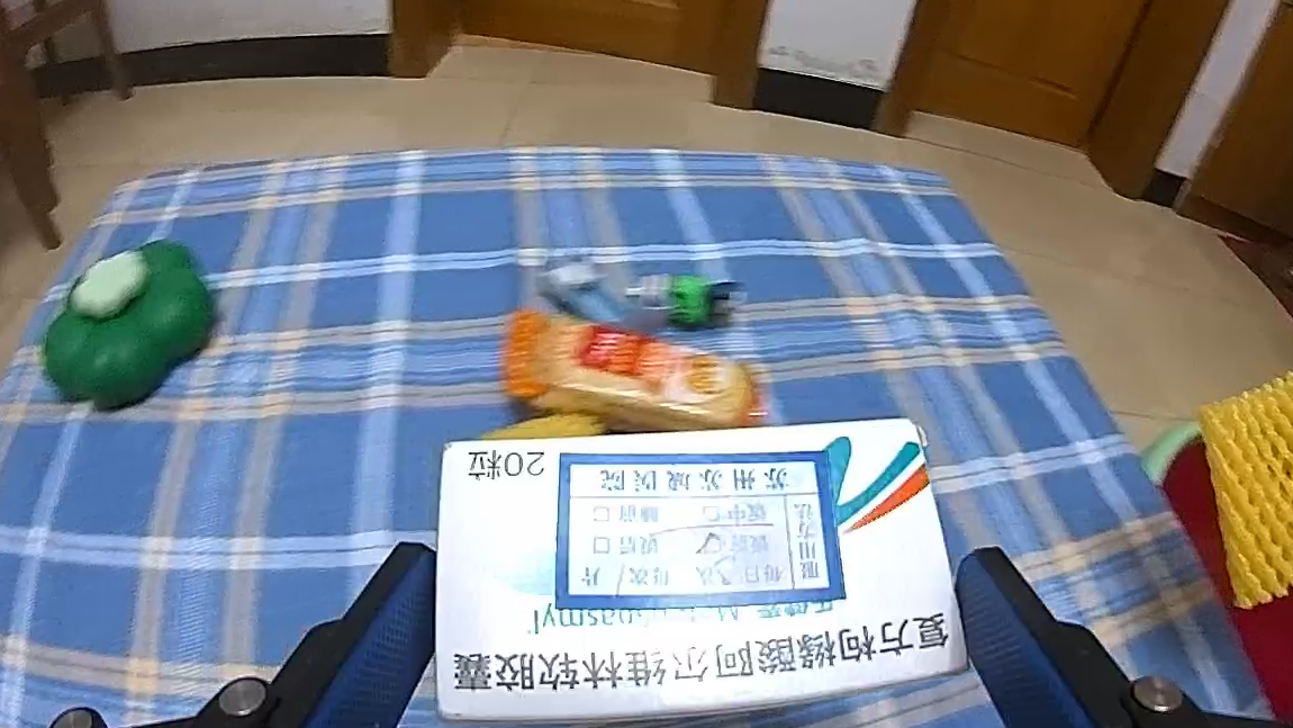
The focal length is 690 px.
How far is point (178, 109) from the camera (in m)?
1.451
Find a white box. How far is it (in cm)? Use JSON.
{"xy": [698, 569], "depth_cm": 10.9}
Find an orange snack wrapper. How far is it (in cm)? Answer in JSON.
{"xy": [567, 366], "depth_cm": 24.8}
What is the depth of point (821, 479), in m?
0.119
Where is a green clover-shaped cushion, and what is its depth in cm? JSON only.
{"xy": [154, 341], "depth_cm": 22.3}
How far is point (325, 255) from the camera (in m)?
0.303
